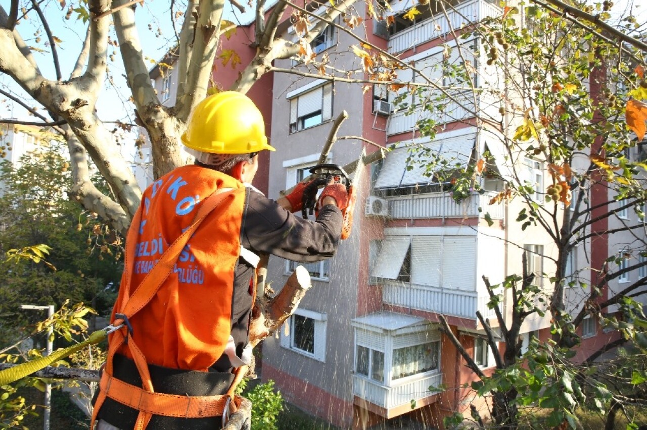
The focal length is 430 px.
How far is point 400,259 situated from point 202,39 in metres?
9.89

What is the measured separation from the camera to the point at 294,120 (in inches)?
581

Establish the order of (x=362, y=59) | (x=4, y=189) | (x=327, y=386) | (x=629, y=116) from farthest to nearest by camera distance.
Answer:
1. (x=4, y=189)
2. (x=327, y=386)
3. (x=362, y=59)
4. (x=629, y=116)

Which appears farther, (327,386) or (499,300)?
(327,386)

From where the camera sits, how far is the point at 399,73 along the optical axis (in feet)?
39.0

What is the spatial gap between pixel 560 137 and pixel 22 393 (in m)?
13.8

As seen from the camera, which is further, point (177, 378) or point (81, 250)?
point (81, 250)

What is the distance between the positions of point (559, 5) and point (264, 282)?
1.89m

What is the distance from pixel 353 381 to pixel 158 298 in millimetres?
11259

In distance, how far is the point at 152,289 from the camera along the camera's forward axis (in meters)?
1.50

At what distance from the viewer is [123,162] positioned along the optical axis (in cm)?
280

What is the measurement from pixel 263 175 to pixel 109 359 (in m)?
14.8

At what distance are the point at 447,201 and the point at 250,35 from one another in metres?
9.21

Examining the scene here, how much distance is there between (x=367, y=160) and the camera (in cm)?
305

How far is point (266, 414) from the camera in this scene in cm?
836

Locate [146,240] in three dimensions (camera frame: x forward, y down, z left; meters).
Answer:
(1.67, 0.10, 0.68)

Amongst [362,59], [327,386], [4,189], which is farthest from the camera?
[4,189]

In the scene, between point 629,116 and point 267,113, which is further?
point 267,113

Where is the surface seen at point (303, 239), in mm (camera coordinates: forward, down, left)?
(1676, 95, 79)

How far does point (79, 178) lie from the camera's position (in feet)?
10.4

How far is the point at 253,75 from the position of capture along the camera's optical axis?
2.92m

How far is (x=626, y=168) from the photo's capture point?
3971mm

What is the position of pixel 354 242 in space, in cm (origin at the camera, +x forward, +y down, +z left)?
(1194, 74, -84)
